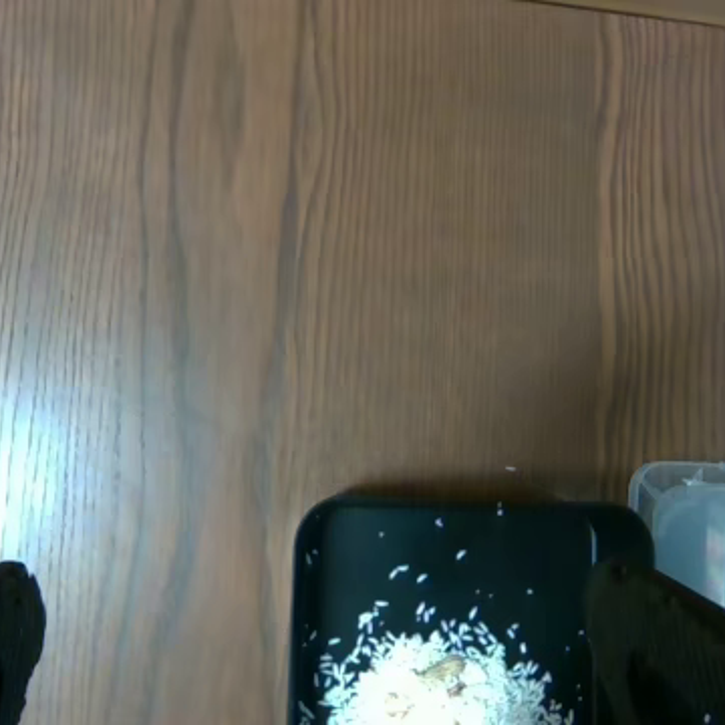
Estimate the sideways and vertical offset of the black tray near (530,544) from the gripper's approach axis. right 12.6 cm, down 18.2 cm
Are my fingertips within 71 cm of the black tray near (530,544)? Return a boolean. true
